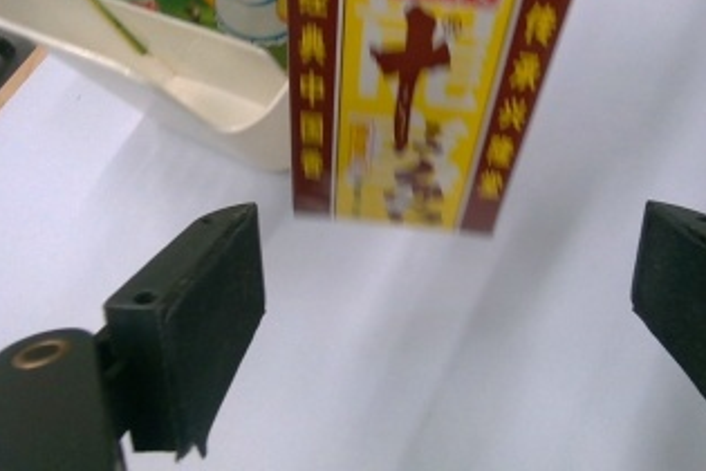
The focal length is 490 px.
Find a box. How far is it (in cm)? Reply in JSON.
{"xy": [426, 12], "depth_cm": 11.2}
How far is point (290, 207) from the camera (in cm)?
23.3
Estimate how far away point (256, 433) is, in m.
0.192
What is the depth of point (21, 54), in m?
1.470
